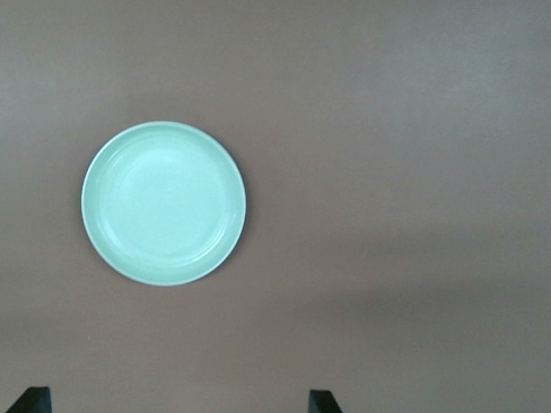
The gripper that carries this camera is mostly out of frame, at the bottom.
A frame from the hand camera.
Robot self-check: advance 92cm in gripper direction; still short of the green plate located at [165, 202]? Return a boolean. False
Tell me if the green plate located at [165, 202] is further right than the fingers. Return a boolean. False
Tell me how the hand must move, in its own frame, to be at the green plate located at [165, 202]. 4.5cm left; 6.3cm up; 39.3cm forward
